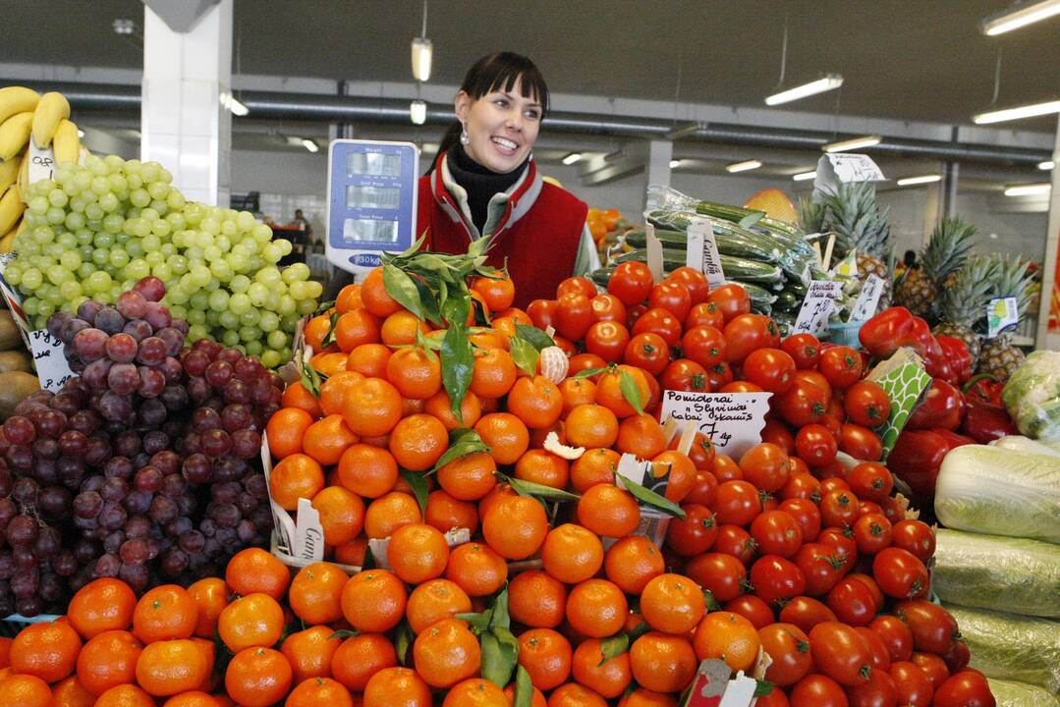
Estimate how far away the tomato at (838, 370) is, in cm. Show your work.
Edge pixels: (817, 367), (864, 367)
Actual span ≈ 10.6 cm
Span in the image = 864 − 817 = 47 px
Focal length ≈ 720 px
Distance = focal length × actual span ÷ span in the image = 720 × 10.6 ÷ 47 = 162.4 cm
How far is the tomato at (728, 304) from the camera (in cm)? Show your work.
Edge pixels: (710, 302), (743, 287)
Actual span ≈ 8.3 cm
Span in the image = √((743 − 710)² + (302 − 287)²) = 36 px
Distance = focal length × actual span ÷ span in the image = 720 × 8.3 ÷ 36 = 166.0 cm
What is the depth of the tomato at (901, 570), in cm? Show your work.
Edge pixels: (872, 573), (928, 573)
Actual span ≈ 10.0 cm
Span in the image = 928 − 872 = 56 px
Distance = focal length × actual span ÷ span in the image = 720 × 10.0 ÷ 56 = 128.6 cm
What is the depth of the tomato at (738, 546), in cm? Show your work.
Edge pixels: (717, 535), (756, 552)
Actual span ≈ 7.4 cm
Span in the image = √((756 − 717)² + (552 − 535)²) = 43 px
Distance = focal length × actual span ÷ span in the image = 720 × 7.4 ÷ 43 = 123.9 cm
